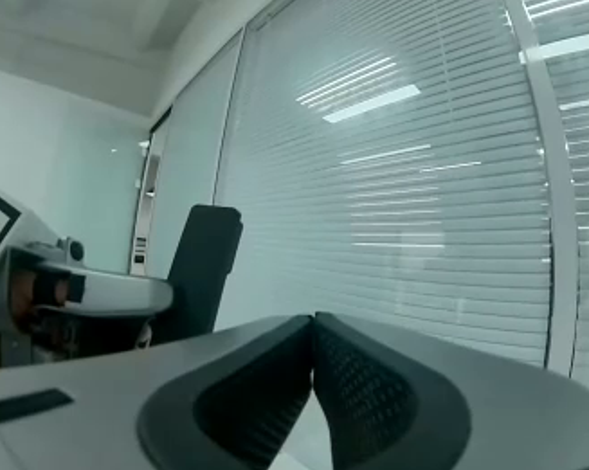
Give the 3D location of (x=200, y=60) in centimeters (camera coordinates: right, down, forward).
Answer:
(-67.2, -116.5, 159.1)

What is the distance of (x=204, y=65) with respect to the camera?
1.52 metres

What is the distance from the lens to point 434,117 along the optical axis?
1.499 feet

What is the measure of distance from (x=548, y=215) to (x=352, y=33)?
68.3 cm

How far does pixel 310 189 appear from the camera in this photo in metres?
0.70

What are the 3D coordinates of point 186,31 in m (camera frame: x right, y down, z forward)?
(-1.182, -2.044, 2.264)

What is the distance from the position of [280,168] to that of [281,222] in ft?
0.56

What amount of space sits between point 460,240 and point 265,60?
99.2 cm

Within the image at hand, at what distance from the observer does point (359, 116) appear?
1.971 ft

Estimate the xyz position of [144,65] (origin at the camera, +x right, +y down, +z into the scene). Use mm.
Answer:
(-1828, -1915, 2651)

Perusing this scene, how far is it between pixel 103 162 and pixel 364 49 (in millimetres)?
2876

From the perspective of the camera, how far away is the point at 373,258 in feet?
1.82

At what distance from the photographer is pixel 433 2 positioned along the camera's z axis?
441mm

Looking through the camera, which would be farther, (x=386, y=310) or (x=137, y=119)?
(x=137, y=119)

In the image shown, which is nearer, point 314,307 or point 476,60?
point 476,60

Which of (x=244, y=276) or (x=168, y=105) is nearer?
(x=244, y=276)

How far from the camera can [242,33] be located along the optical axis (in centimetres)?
113.8

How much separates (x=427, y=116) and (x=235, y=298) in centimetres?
79.4

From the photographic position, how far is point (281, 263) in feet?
2.51

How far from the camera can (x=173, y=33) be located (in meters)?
2.56

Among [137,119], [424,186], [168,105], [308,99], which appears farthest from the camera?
[137,119]

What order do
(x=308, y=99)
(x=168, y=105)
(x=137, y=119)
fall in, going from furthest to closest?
1. (x=137, y=119)
2. (x=168, y=105)
3. (x=308, y=99)

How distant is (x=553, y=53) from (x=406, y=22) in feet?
1.20
